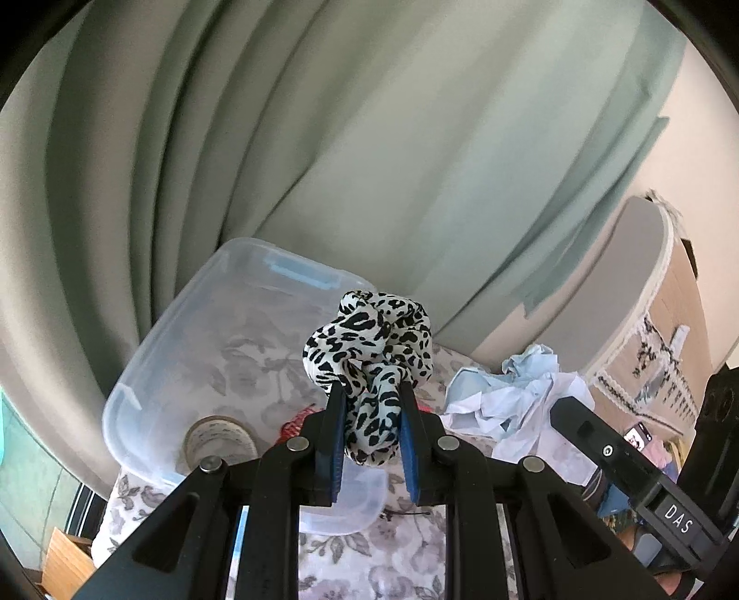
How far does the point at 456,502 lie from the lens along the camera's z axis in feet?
0.178

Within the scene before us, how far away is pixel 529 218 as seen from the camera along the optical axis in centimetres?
37.5

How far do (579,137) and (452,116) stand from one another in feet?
0.691

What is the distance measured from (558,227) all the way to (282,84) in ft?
1.540

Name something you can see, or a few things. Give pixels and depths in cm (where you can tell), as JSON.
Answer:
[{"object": "clear plastic container", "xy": [152, 351]}, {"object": "tape roll", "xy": [221, 441], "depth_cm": 28.6}, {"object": "black-and-white leopard-print scrunchie", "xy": [369, 351], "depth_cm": 11.5}]

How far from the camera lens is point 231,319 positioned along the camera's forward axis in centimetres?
42.3

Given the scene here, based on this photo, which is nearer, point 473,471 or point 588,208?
point 473,471

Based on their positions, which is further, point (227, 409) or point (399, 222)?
point (399, 222)

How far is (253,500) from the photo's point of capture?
0.053 metres

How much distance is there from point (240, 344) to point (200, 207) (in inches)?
8.42

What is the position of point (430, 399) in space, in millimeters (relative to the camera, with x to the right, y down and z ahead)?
(112, 147, 490)

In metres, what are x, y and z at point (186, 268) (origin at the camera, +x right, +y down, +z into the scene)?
(-0.287, -0.076, 0.381)

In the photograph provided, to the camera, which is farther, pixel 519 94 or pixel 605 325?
pixel 605 325

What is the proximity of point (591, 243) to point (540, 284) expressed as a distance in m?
0.133

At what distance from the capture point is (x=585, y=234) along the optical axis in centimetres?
37.5

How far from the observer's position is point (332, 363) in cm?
11.1

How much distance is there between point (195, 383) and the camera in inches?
12.68

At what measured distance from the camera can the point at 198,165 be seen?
28.0 centimetres
